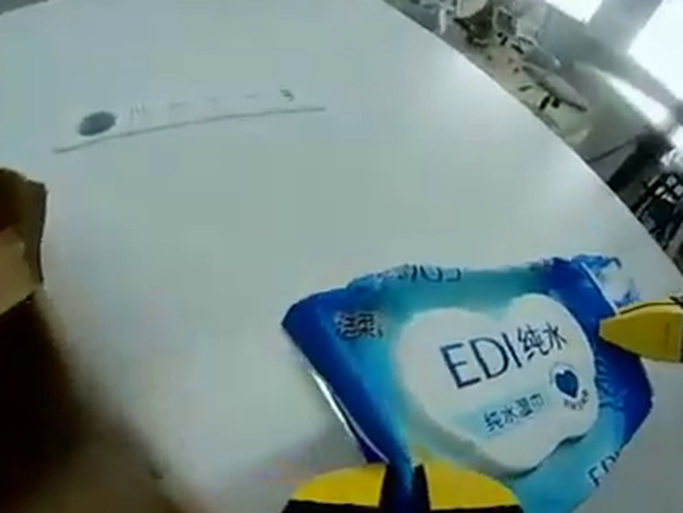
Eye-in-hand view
1. Pixel (326, 175) or pixel (564, 21), farther from camera?
Pixel (564, 21) is further away.
2. Depth to the white worktop located at (220, 194), please.
Its depth is about 11.9 in.
3. What is the distance between the camera and pixel (390, 150)?
Depth: 16.0 in.
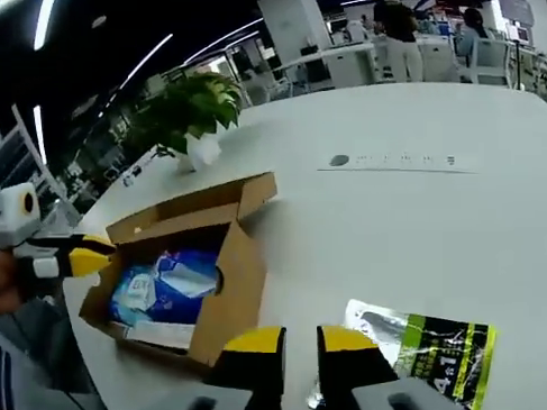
4. Pixel (359, 180) or the box located at (220, 283), farther from camera?
Pixel (359, 180) is further away.
5. Depth to pixel (500, 254), please.
Its depth is about 6.7 in.
6. What is the distance between the camera and pixel (144, 254)?
Depth: 13.8 in.
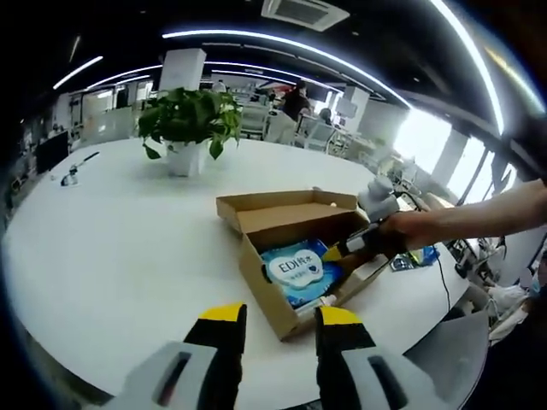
7. Pixel (341, 125) or the potted plant located at (190, 128), farther from camera?
Pixel (341, 125) is further away.
8. Depth to pixel (197, 215), please.
Its depth is about 15.6 in.
9. What is the distance between the camera and pixel (326, 137)?
Depth: 94.4 in.
